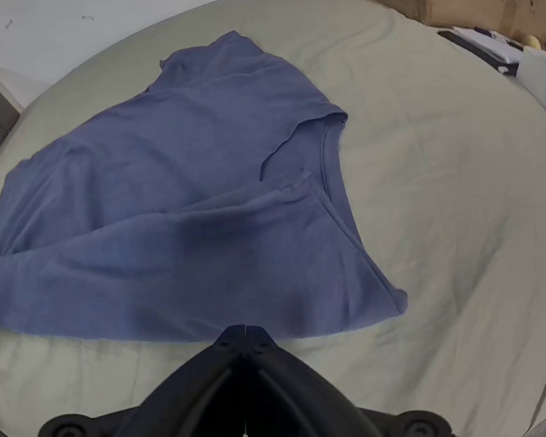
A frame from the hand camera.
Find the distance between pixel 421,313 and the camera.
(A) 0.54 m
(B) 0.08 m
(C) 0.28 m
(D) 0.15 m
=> D
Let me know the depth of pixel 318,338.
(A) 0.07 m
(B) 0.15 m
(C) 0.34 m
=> B
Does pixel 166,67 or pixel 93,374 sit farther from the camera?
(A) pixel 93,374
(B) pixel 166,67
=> B
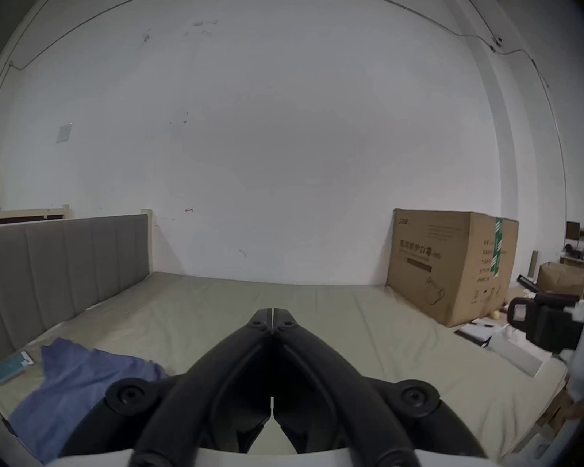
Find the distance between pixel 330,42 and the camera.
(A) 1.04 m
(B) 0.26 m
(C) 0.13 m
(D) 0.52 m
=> A
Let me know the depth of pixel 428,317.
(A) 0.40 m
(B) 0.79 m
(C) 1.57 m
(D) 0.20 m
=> B
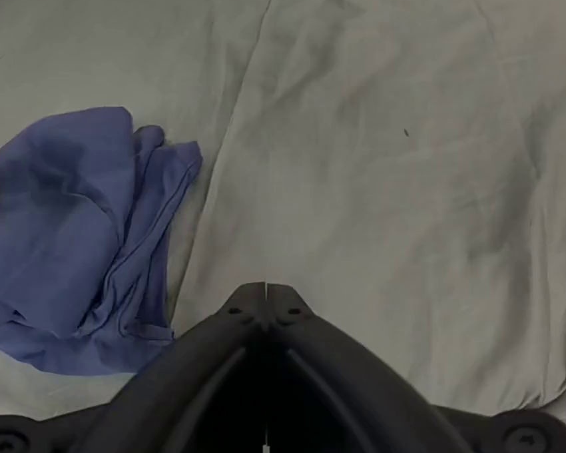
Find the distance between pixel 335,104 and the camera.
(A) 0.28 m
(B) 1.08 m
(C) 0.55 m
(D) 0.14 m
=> A
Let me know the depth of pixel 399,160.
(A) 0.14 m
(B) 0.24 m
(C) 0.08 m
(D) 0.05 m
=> B
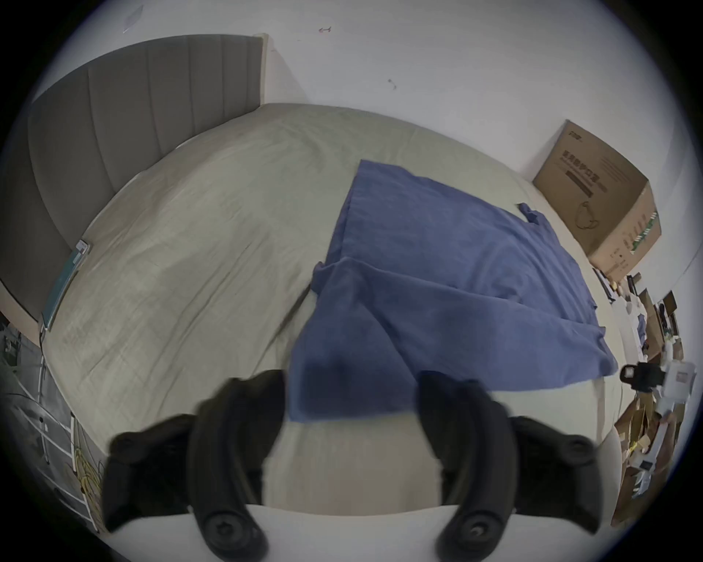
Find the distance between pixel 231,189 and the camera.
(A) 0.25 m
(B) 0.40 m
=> A
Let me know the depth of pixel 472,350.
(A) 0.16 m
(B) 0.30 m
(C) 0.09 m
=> A
